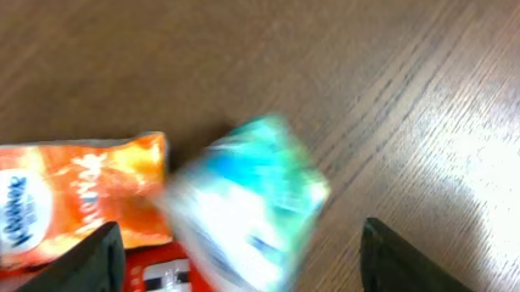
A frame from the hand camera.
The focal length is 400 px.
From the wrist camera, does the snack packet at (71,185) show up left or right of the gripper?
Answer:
Left
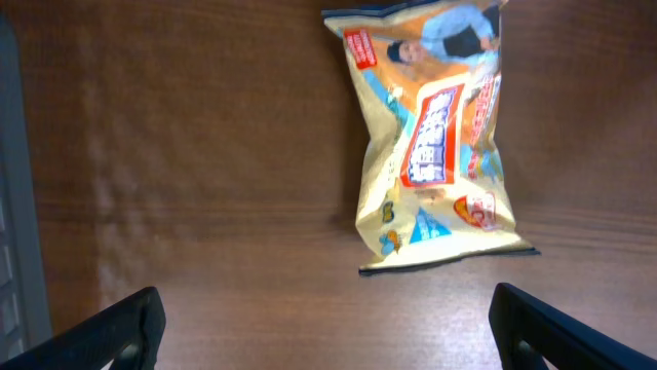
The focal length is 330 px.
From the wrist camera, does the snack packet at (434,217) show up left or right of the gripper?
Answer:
Right
